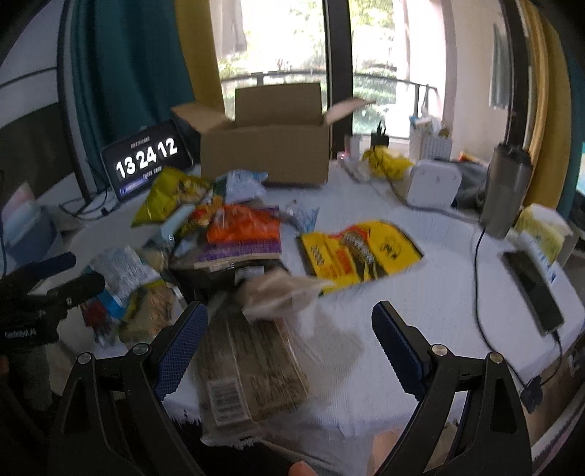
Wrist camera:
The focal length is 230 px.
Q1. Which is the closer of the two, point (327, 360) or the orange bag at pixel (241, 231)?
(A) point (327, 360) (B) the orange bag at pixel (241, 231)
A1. A

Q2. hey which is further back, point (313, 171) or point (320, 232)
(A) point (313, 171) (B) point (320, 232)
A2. A

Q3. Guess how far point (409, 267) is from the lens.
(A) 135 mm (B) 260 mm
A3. B

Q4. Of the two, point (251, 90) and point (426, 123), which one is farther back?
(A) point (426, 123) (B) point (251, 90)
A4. B

